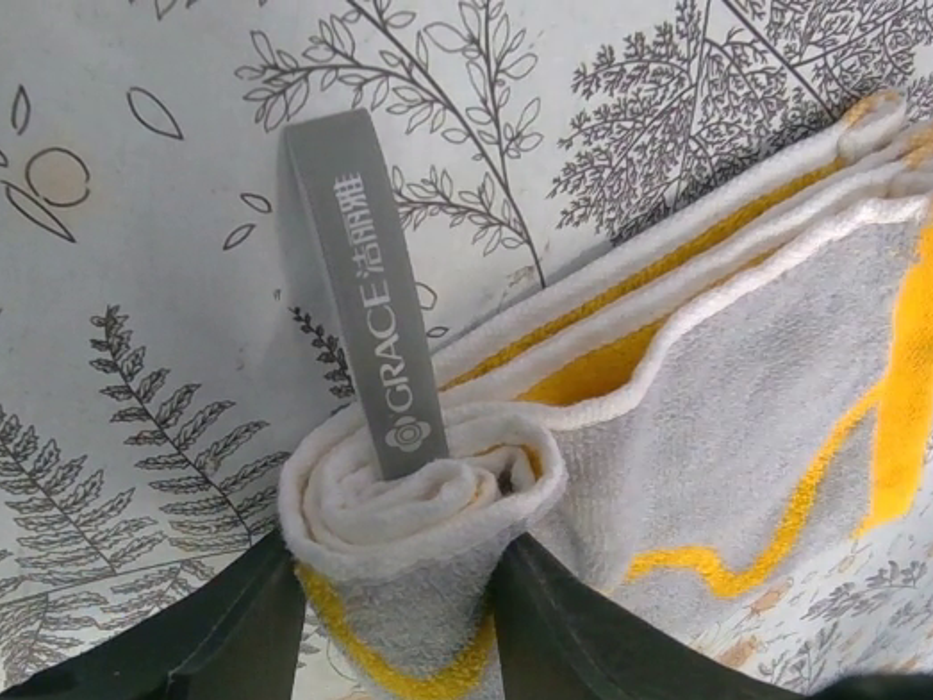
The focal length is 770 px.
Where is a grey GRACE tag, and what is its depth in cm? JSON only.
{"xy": [330, 143], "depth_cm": 10.6}
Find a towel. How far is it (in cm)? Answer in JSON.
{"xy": [693, 400], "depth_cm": 15.9}
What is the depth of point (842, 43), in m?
0.145
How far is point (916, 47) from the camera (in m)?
0.156
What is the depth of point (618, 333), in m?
0.144
